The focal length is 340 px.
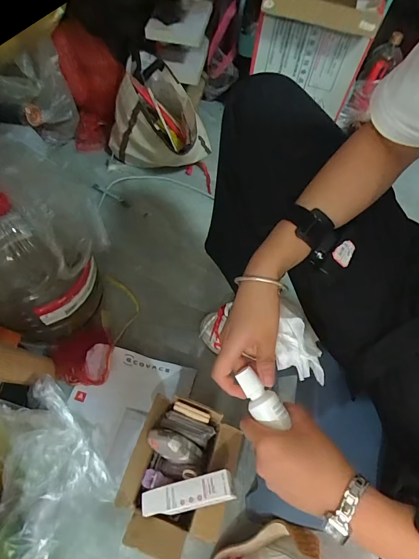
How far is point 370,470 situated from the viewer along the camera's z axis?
1.379 feet

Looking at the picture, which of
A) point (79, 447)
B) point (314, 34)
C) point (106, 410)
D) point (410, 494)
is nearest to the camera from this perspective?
point (410, 494)

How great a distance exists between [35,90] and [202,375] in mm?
784

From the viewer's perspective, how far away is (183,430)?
1.877ft

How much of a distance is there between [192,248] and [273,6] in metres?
0.65

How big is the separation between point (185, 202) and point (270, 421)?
0.78m

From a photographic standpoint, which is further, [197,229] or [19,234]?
[197,229]

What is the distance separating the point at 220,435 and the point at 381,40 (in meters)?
1.34

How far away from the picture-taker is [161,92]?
905 millimetres

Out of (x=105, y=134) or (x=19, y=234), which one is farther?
(x=105, y=134)

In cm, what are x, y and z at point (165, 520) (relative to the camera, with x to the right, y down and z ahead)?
(-7.0, 38.7, 54.6)

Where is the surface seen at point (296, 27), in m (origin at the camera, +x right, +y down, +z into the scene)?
(0.241, -0.701, 0.943)

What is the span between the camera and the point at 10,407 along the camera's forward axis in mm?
529

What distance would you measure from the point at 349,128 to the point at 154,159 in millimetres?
774

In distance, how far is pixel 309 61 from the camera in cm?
107.9

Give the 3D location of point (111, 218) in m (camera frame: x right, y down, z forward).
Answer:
(-0.262, -0.162, 0.905)

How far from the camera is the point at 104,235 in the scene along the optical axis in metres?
0.71

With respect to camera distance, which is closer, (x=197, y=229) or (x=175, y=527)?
(x=175, y=527)

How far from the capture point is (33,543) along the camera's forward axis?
443 mm

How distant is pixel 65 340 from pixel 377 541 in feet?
2.22

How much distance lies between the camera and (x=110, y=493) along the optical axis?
529mm

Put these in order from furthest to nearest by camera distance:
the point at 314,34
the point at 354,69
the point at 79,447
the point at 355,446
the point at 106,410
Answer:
the point at 354,69
the point at 314,34
the point at 106,410
the point at 79,447
the point at 355,446

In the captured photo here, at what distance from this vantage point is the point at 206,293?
0.87 meters
